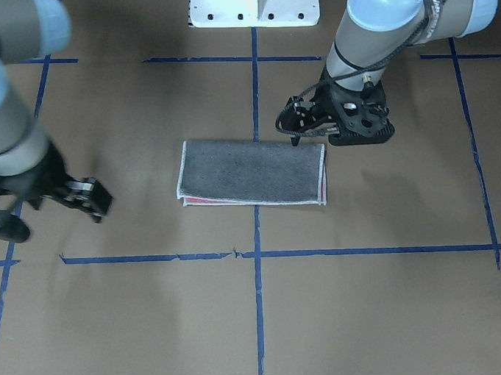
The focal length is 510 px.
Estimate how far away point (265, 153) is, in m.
0.895
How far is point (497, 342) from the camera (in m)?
0.791
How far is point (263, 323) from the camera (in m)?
0.786
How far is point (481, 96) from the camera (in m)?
0.981
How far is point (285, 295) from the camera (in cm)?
81.1
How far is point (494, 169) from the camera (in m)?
0.918
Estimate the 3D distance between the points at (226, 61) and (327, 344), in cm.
56.3
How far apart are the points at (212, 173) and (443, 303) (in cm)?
44.1
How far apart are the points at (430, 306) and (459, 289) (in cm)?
5.6
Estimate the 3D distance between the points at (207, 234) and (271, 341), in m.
0.203
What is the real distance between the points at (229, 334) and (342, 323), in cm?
17.7
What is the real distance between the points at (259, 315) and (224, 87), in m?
0.435
